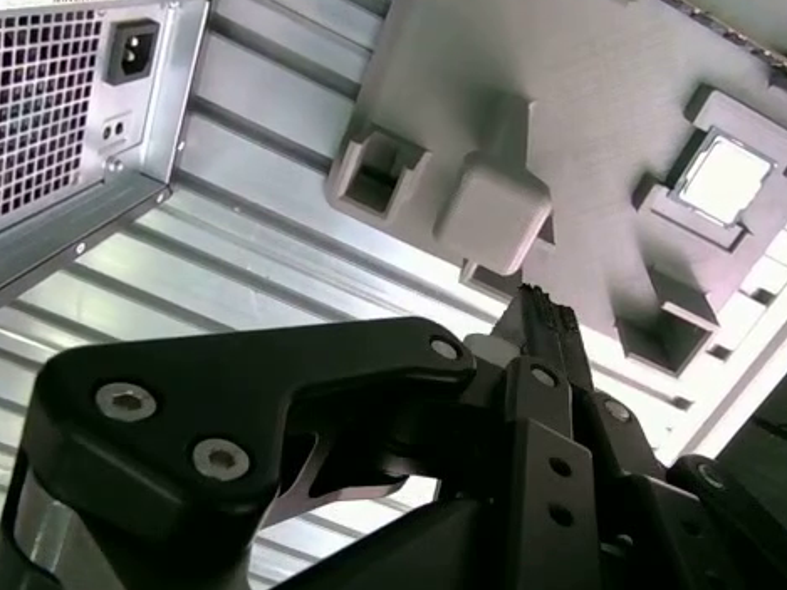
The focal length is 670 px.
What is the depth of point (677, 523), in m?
0.093
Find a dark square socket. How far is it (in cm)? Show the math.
Position in the image: (133, 41)
Endpoints: (128, 81), (137, 20)
Size in pixels = sqrt((137 - 128)^2 + (81 - 20)^2) = 62 px
Actual size ≈ 2.5 cm
Distance = focal length * actual size / size in pixels = 670 * 2.5 / 62 = 27.0 cm
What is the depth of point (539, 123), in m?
0.317
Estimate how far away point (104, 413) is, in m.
0.073
